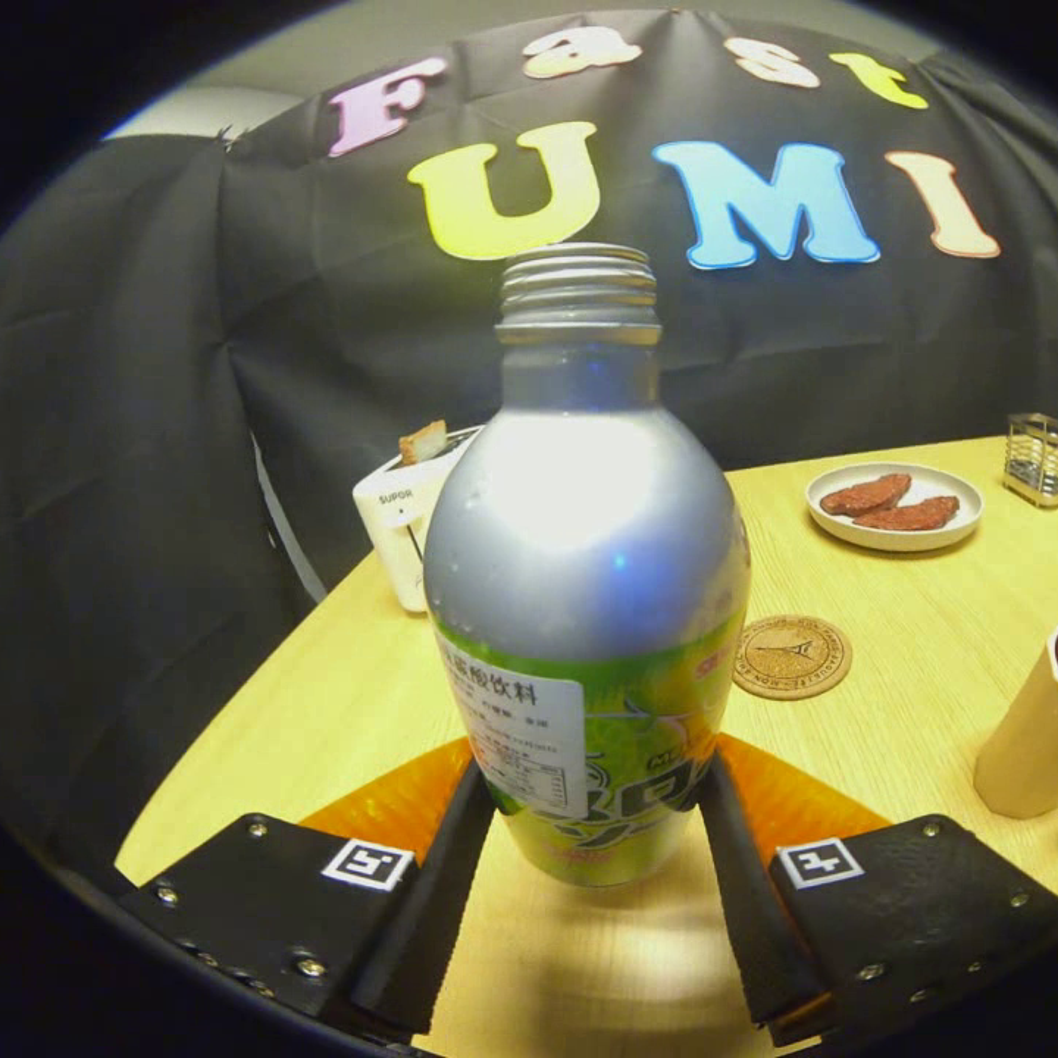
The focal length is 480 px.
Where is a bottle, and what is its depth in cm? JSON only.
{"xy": [582, 548], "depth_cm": 7.1}
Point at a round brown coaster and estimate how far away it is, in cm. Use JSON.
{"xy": [792, 648], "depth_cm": 31.5}
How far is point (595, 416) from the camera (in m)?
0.078
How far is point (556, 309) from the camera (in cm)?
7.1
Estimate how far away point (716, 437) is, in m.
0.714
